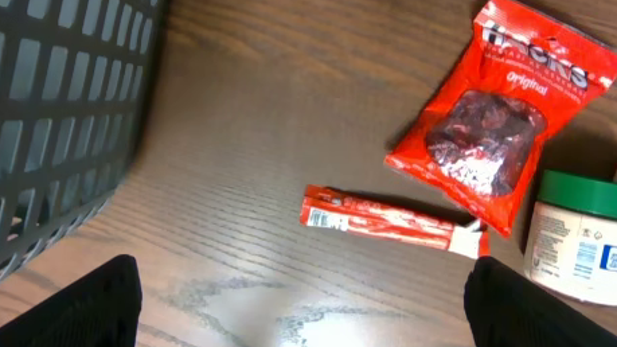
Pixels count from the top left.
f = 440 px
[request] How far away from the viewer does the red bag at pixel (534, 69) sit?
1. 32 centimeters 2. 7 centimeters 3. 11 centimeters 4. 19 centimeters
[reply] 1. 32 centimeters
[request] Lateral offset direction of the red bag at pixel (534, 69) relative to the TCP: left or right?
1. left 2. right
[reply] 2. right
